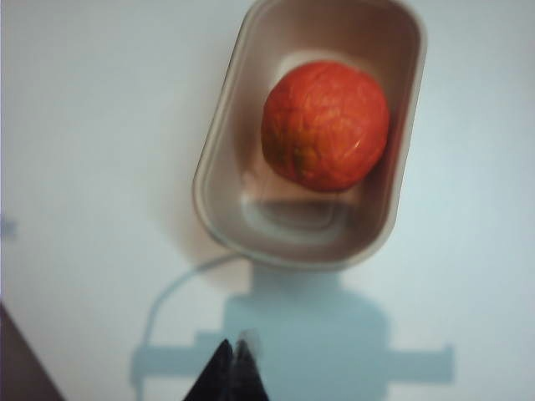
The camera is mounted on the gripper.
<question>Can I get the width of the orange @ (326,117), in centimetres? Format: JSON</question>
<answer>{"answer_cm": 7.2}</answer>
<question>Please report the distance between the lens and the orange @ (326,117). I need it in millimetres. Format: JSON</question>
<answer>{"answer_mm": 196}</answer>
